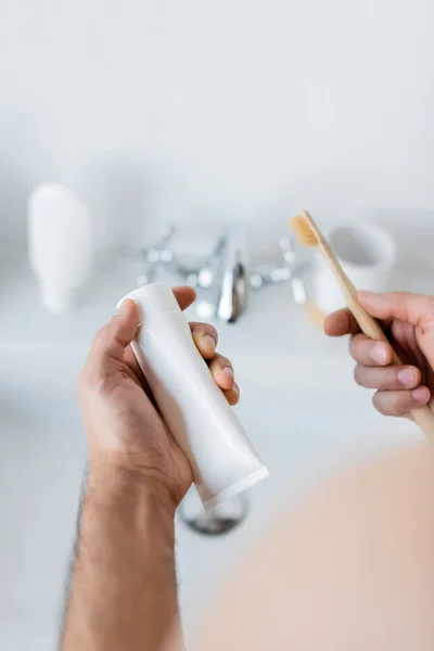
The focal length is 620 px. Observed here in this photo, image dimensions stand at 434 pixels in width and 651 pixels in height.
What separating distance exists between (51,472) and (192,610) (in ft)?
1.34

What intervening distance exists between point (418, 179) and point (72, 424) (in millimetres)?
487

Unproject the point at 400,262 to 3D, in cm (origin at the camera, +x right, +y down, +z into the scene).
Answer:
(22, -8, 75)

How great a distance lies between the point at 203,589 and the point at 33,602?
0.19 meters

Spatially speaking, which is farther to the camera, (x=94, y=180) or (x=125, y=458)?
(x=94, y=180)

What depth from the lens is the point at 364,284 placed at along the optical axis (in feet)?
2.14

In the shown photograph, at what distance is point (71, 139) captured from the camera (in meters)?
0.66

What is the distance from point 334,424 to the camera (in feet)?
2.41

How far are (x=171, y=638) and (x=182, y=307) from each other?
0.91 ft

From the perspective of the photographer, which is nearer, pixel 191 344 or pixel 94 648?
pixel 94 648

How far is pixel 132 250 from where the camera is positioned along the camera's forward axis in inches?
29.7

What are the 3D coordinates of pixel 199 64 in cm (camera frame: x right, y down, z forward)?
(-2, -25, 60)

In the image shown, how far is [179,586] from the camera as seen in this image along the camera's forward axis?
16.3 inches

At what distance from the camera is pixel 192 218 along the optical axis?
0.72 meters

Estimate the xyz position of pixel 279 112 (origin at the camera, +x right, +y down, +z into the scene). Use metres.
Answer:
(0.06, -0.21, 0.63)

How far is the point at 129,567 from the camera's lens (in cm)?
37

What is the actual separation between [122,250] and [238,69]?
26 cm

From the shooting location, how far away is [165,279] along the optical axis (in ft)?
2.41

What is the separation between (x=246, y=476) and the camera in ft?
1.38

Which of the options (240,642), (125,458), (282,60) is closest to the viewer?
(240,642)

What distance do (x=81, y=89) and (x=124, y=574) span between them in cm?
46

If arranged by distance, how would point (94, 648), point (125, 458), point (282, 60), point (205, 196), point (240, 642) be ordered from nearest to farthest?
1. point (240, 642)
2. point (94, 648)
3. point (125, 458)
4. point (282, 60)
5. point (205, 196)

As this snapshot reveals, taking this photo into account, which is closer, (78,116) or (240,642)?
(240,642)
